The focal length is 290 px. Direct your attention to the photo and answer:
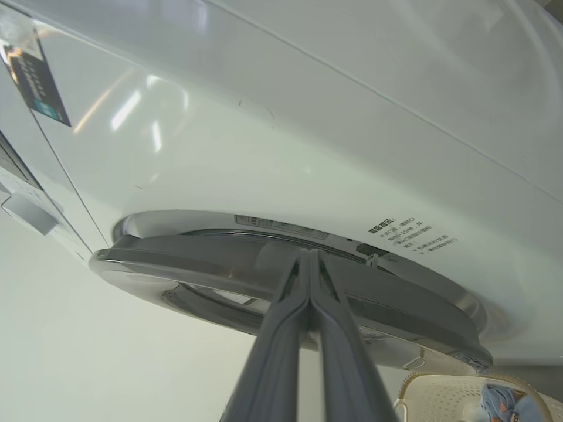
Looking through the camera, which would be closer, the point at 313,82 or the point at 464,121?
the point at 313,82

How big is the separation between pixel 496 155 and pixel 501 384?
47.0 cm

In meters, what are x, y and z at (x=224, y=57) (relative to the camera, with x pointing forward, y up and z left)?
(0.127, 0.067, 0.025)

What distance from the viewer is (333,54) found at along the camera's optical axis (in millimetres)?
149

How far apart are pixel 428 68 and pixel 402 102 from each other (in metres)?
0.042

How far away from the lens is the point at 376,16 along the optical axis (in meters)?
0.173

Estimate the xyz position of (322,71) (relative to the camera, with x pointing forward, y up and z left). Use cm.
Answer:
(14.2, 6.9, -2.0)

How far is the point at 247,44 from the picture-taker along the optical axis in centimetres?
13.3

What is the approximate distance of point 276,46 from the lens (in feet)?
0.453

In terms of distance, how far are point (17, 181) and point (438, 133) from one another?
0.351 meters

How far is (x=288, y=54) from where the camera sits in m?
0.139

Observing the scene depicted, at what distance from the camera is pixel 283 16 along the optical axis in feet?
0.479

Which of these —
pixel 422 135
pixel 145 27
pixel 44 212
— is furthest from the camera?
pixel 44 212

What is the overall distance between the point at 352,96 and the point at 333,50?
0.095 feet

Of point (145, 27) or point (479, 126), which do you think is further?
point (479, 126)

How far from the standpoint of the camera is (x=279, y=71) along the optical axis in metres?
0.133

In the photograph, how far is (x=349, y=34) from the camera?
0.158 metres

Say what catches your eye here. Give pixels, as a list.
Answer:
- door (206, 264)
